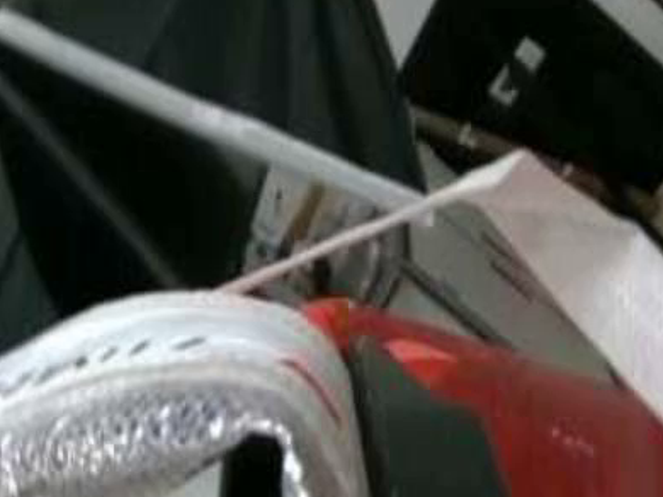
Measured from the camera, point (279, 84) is 1181 millimeters away.
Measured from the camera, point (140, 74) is 1096 millimeters away.
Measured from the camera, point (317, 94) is 1200 millimeters away.
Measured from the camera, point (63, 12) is 1106 millimeters away.
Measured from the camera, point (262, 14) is 1189 millimeters away.
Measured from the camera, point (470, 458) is 118 millimeters away.
